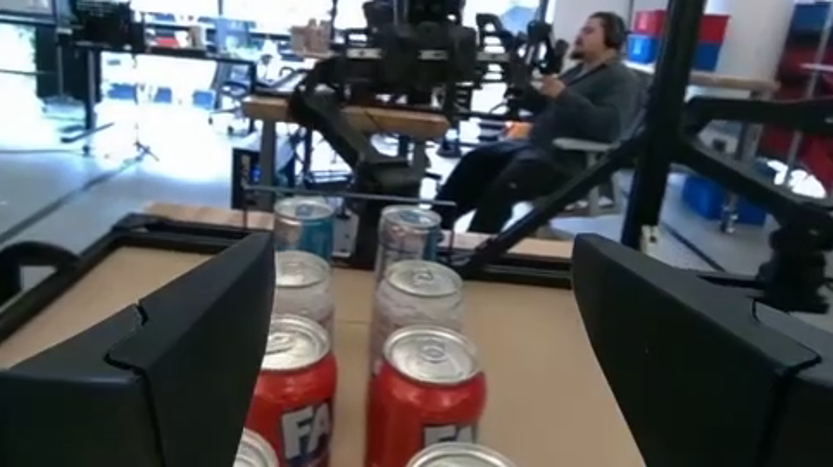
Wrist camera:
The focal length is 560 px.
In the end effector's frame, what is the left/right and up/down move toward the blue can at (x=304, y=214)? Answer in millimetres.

70mm to the left, 149mm down

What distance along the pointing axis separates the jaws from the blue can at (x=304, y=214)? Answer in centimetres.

33.6cm

